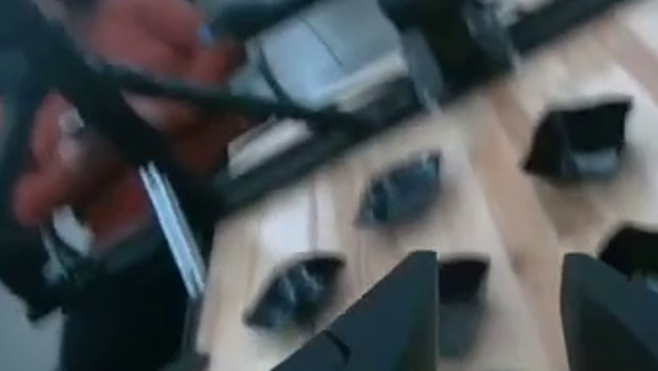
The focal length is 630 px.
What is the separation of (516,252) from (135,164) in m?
0.45

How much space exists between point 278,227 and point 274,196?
65mm

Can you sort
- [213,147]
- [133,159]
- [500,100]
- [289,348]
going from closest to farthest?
[289,348], [500,100], [133,159], [213,147]

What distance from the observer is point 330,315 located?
0.57 meters

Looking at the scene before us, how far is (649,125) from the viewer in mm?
510

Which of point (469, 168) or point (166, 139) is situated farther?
point (166, 139)

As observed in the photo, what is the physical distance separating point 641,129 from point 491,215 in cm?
15.0

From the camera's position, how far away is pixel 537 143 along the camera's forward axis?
1.715ft

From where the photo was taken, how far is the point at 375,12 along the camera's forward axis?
26.67 inches

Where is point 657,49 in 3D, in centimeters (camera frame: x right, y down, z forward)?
(31.8, -13.2, 57.6)

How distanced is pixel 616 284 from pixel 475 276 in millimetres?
385

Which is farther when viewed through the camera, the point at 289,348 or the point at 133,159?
the point at 133,159

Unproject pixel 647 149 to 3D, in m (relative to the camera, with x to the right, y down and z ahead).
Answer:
(0.263, -0.030, 0.493)

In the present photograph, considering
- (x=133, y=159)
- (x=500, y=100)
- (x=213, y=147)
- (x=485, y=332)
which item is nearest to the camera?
(x=485, y=332)

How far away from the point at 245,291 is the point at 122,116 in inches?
9.39

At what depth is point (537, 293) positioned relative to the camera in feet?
1.50

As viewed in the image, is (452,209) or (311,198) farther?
(311,198)

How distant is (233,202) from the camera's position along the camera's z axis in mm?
796

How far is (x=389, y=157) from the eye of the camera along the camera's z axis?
0.70m

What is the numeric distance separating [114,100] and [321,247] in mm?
277

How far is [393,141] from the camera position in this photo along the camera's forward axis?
2.353 ft

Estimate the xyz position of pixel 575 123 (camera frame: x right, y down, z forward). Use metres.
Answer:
(0.211, -0.053, 0.521)

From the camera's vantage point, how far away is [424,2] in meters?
0.66
